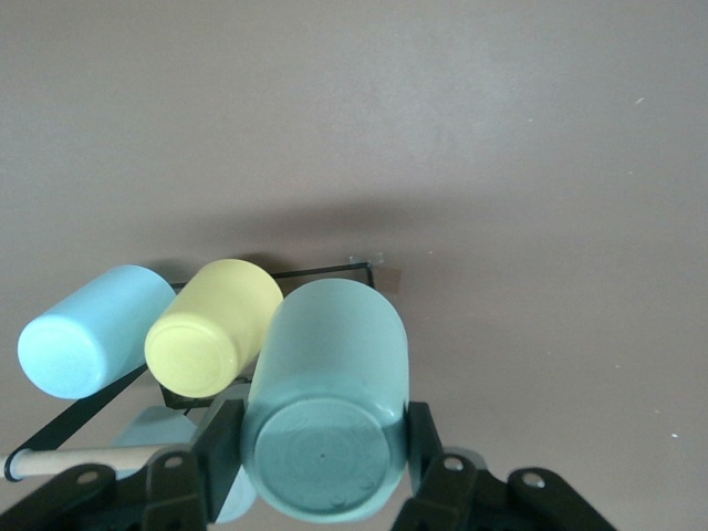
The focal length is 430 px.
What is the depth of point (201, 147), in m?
0.379
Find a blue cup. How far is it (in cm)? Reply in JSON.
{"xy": [95, 345], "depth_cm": 25.8}
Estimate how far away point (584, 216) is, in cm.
37.6
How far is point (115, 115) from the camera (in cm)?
37.6
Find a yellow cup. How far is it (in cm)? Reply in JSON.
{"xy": [216, 344], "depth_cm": 25.6}
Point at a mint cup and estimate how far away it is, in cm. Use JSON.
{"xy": [328, 387], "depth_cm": 13.5}
